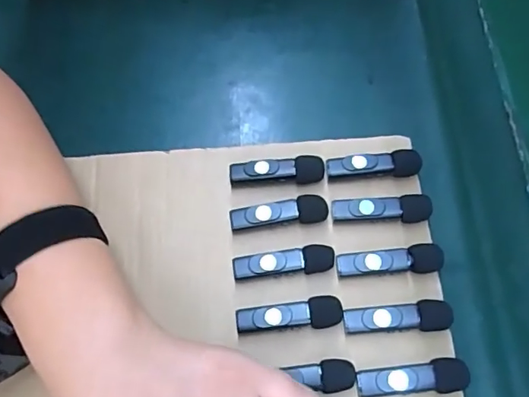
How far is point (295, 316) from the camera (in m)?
0.302
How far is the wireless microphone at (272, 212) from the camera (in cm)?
33.4
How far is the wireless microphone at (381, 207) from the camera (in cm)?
33.5
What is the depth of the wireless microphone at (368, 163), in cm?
34.7
